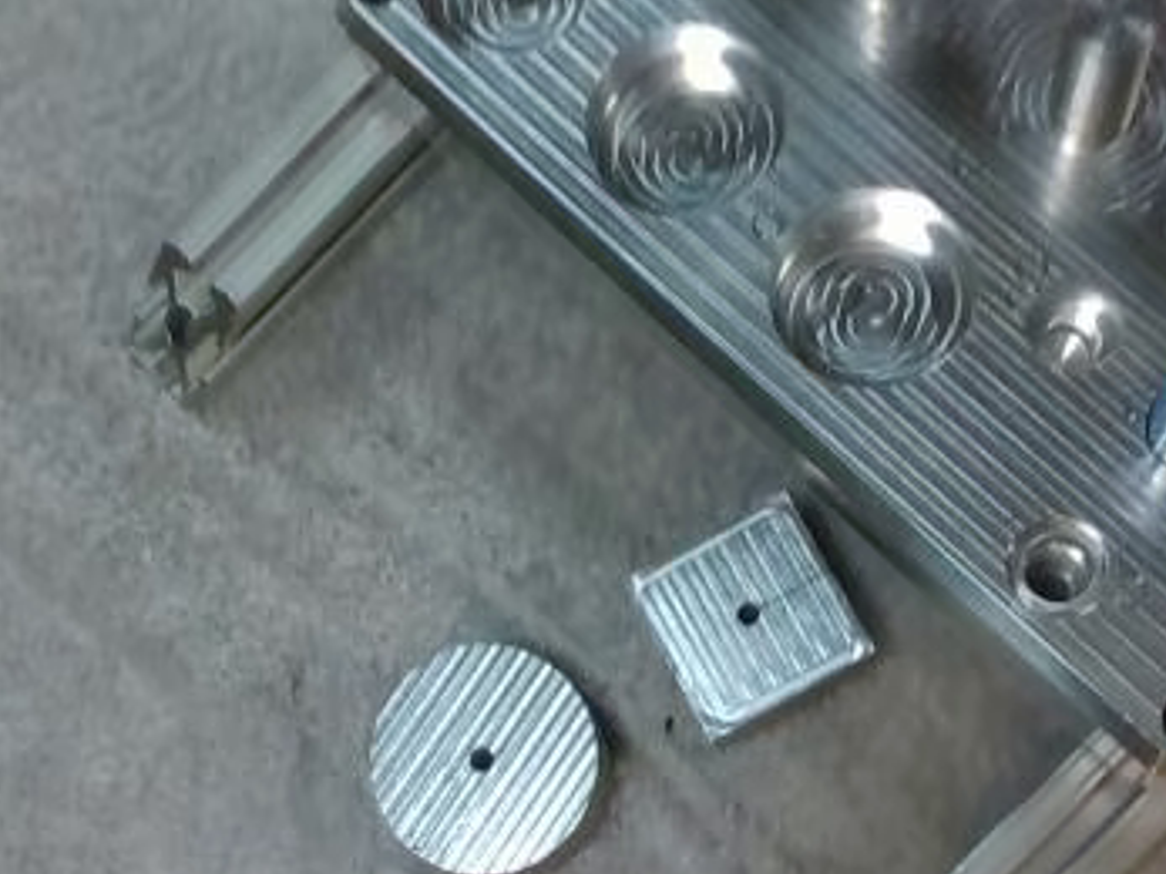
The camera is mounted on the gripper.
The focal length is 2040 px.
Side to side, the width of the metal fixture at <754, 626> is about 38 mm.
